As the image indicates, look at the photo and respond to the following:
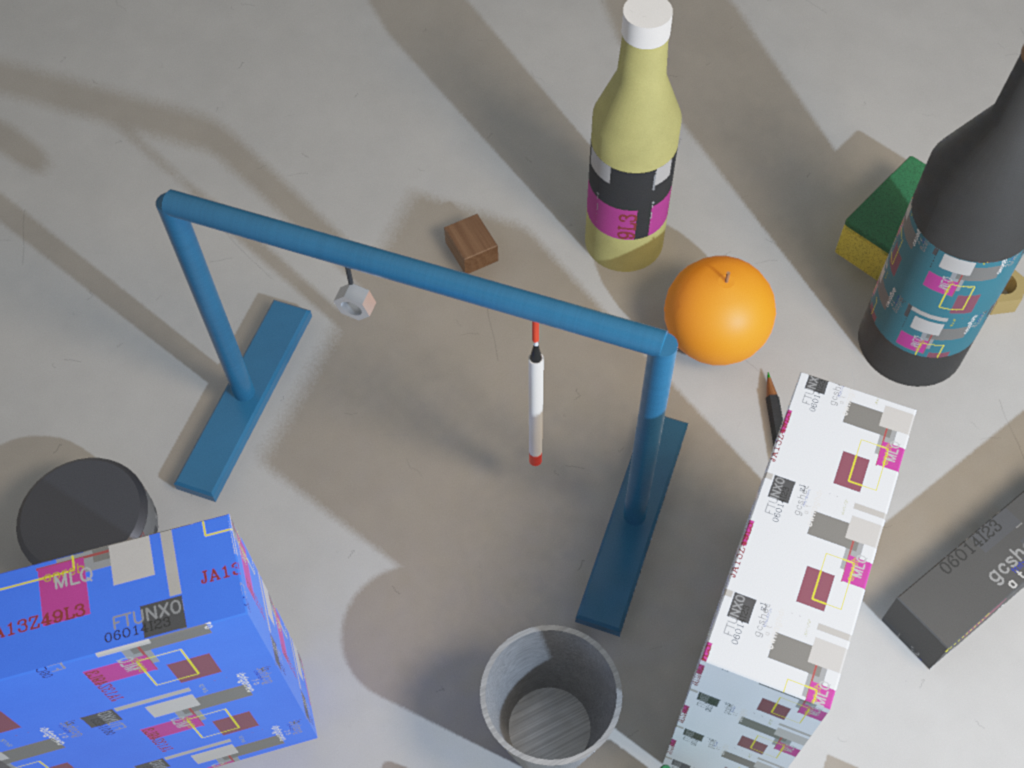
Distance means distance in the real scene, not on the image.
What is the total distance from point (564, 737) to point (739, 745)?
133 mm

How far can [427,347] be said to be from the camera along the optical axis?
3.010ft

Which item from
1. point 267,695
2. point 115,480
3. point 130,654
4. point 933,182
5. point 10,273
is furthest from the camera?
point 10,273

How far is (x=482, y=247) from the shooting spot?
0.937 m

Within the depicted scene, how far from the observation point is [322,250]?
0.679m

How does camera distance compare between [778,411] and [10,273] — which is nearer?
[778,411]

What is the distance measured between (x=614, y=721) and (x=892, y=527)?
25.9 centimetres

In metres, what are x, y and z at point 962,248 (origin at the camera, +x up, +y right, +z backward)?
(0.082, 0.272, -0.759)

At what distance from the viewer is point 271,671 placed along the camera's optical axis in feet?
2.151

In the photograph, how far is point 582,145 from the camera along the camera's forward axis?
1012 mm

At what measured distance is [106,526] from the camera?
811 millimetres

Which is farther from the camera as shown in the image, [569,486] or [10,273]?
[10,273]

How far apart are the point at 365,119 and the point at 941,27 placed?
0.496 metres

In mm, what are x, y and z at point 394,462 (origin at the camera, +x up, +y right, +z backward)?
(-54, -81, -870)

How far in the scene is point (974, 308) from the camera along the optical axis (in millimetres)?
811

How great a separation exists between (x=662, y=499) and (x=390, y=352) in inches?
8.92

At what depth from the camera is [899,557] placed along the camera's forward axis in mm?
830
